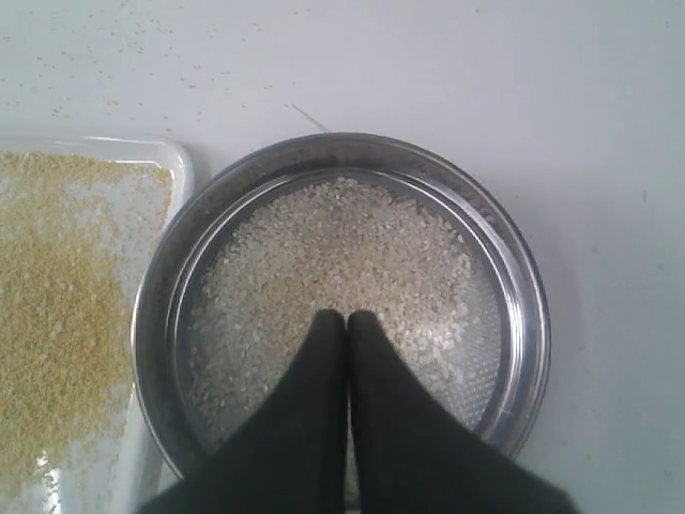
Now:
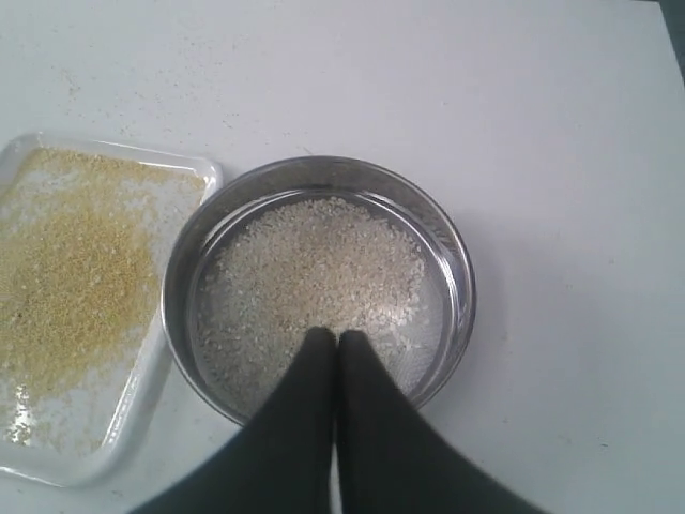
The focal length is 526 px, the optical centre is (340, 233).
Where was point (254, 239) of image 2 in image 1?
[245, 250]
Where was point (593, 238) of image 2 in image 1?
out of view
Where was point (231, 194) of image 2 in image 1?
[205, 205]
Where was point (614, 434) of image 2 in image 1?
out of view
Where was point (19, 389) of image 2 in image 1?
out of view
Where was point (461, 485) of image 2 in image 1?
on the gripper
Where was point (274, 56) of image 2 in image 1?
out of view
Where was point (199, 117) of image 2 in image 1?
[151, 77]
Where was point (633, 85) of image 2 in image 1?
out of view
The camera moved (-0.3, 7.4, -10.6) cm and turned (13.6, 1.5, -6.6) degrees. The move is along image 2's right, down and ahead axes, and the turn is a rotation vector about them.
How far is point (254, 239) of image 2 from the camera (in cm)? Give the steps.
In image 1: (245, 250)
Lens distortion: small
Without the rotation = (245, 250) rotated by (-13.6, -1.5, 6.6) degrees = (218, 366)
Disparity in y = 366 - 239 = 127 px
Pixels from centre = 366 - 233 = 133 px
Depth = (focal length · move down - pixels from centre · move ahead) / disparity = (526 · 7.4 - 133 · (-10.6)) / 127 = (3892.4 - (-1409.8)) / 127 = 5302.2 / 127 = 41.7 cm
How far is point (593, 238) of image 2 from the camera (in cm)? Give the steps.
In image 1: out of view, so can't triangulate
Depth by eye ≈ 43.2 cm
